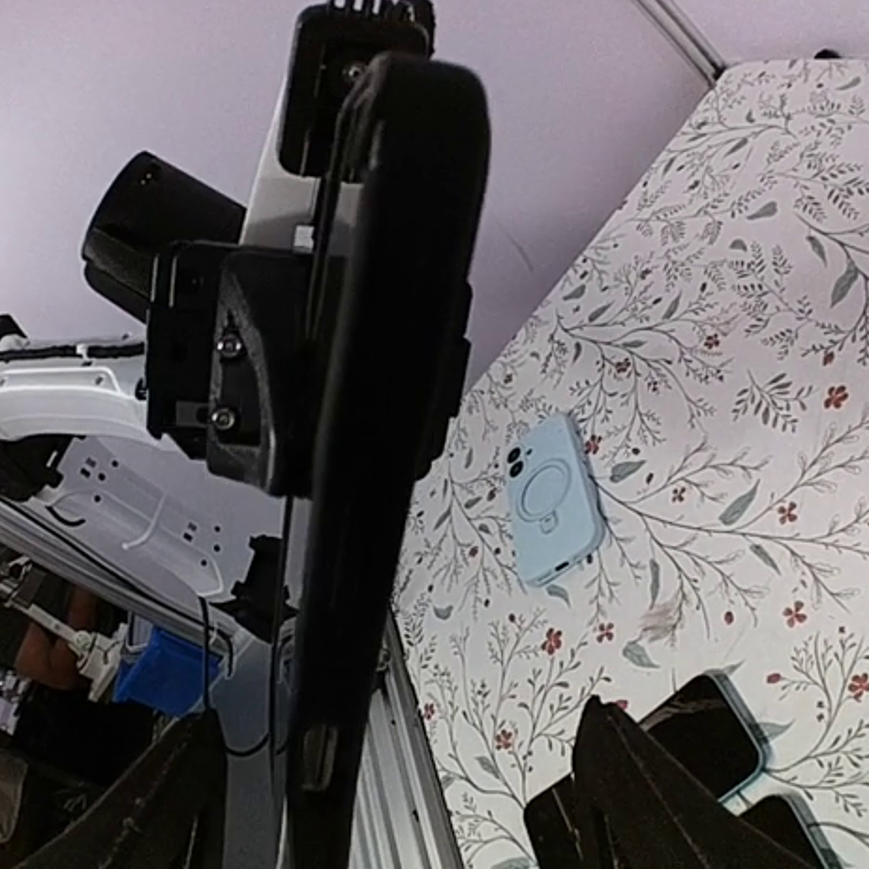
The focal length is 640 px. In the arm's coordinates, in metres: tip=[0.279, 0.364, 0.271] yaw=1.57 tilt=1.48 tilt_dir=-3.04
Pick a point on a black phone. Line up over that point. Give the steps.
Black phone: pixel (706, 727)
Spot straight below the gripper: (398, 743)
Gap right in the picture ≈ -0.044 m, after correcting for the viewing angle (in raw pixels, the point is right of the landing spot)
Gap up in the picture ≈ 0.096 m
Picture right, in the arm's axes = (cos(yaw), sin(yaw)) = (cos(1.57), sin(1.57)) = (0.001, 1.000)
Picture up, in the arm's axes = (-sin(yaw), cos(yaw)) = (-1.000, 0.001)
Move = gap right · picture right + gap up · picture up = -0.044 · (0.001, 1.000) + 0.096 · (-1.000, 0.001) = (-0.096, -0.044) m
Goal = tip + move = (0.279, 0.364) + (-0.096, -0.044) = (0.183, 0.320) m
Distance to move = √((-0.096)² + (-0.044)²) = 0.106 m
Lined up already (within 0.02 m)? 0.106 ≥ 0.02, so no
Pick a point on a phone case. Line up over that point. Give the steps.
Phone case: pixel (550, 488)
Spot straight below the gripper: (398, 743)
Gap right in the picture ≈ -0.089 m, after correcting for the viewing angle (in raw pixels, the point is right of the landing spot)
Gap up in the picture ≈ 0.334 m
Picture right, in the arm's axes = (cos(yaw), sin(yaw)) = (cos(1.57), sin(1.57)) = (0.001, 1.000)
Picture up, in the arm's axes = (-sin(yaw), cos(yaw)) = (-1.000, 0.001)
Move = gap right · picture right + gap up · picture up = -0.089 · (0.001, 1.000) + 0.334 · (-1.000, 0.001) = (-0.334, -0.089) m
Goal = tip + move = (0.279, 0.364) + (-0.334, -0.089) = (-0.055, 0.275) m
Distance to move = √((-0.334)² + (-0.089)²) = 0.346 m
Lined up already (within 0.02 m)? 0.346 ≥ 0.02, so no
